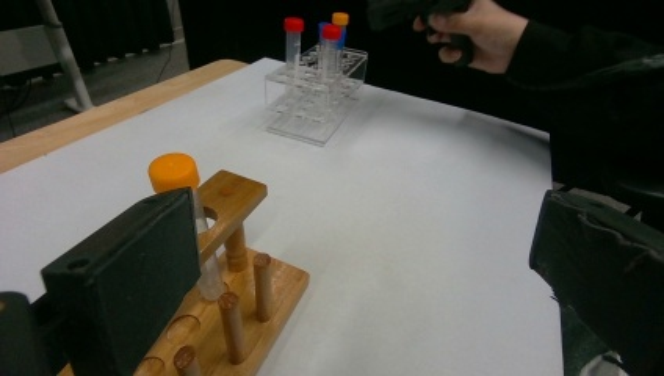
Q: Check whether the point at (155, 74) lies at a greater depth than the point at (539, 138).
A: Yes
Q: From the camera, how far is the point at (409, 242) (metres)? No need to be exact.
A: 0.30 metres
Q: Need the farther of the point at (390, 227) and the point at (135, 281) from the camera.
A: The point at (390, 227)
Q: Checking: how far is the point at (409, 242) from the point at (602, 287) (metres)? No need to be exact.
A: 0.24 metres
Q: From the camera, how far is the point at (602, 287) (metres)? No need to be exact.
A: 0.07 metres
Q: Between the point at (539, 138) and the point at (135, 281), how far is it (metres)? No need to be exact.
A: 0.55 metres
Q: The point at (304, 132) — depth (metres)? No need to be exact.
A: 0.43 metres
